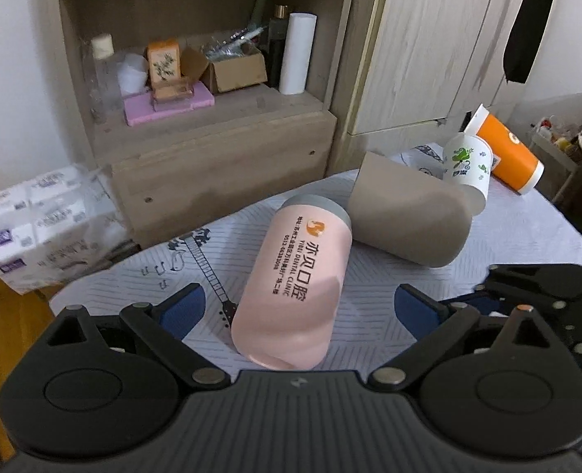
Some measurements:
Question: Find the distance between the taupe cup seen at 413,226 and the camera.
Answer: The distance between the camera and the taupe cup seen at 413,226 comes out to 8.8 inches.

Question: How much further away from here is pixel 361,134 than the grey patterned tablecloth seen at 376,286?
Answer: The additional distance from the camera to pixel 361,134, beyond the grey patterned tablecloth seen at 376,286, is 15.2 inches.

Question: Measure how far the grey patterned tablecloth seen at 376,286 and the orange paper cup seen at 508,150 are from each other.
Answer: The grey patterned tablecloth seen at 376,286 and the orange paper cup seen at 508,150 are 11.6 inches apart.

Question: Guess how far the pink cup seen at 297,286 is from the lens.
Answer: From where the picture was taken, the pink cup seen at 297,286 is about 6.7 inches away.

Question: How far does the camera sit from the tissue pack seen at 46,224?
Answer: Relative to the camera, the tissue pack seen at 46,224 sits at a depth of 19.2 inches.

Question: So how far is the tissue pack seen at 46,224 from the taupe cup seen at 413,226?
Answer: The estimated distance from the taupe cup seen at 413,226 to the tissue pack seen at 46,224 is 25.8 inches.

Question: Range to the white leaf-print paper cup seen at 468,167?
Answer: The photo places the white leaf-print paper cup seen at 468,167 at a depth of 11.2 inches.

